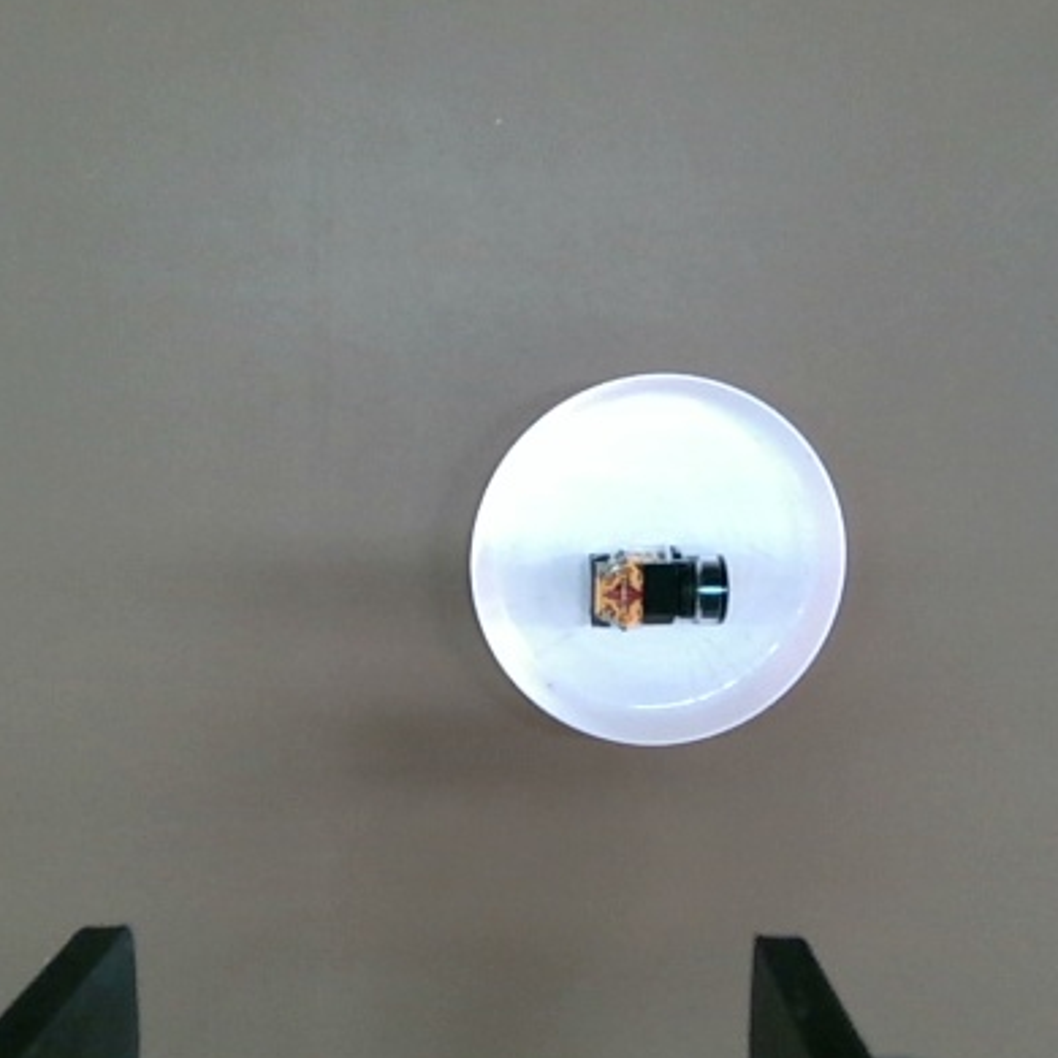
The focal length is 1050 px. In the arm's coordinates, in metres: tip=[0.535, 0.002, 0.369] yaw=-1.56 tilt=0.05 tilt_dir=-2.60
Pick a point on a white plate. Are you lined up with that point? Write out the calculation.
White plate: pixel (644, 459)
Where the gripper would land: (474, 586)
Error right in the image ≈ 0.085 m
Error up in the image ≈ 0.060 m
Image right, in the arm's axes = (cos(yaw), sin(yaw)) = (cos(-1.56), sin(-1.56)) = (0.011, -1.000)
Image up, in the arm's axes = (-sin(yaw), cos(yaw)) = (1.000, 0.011)
Move = error right · image right + error up · image up = 0.085 · (0.011, -1.000) + 0.060 · (1.000, 0.011) = (0.061, -0.084) m
Target = tip + move = (0.535, 0.002) + (0.061, -0.084) = (0.596, -0.082) m
Distance to move = √(0.061² + (-0.084)²) = 0.104 m
Lined up (within 0.02 m)? 0.104 ≥ 0.02, so no
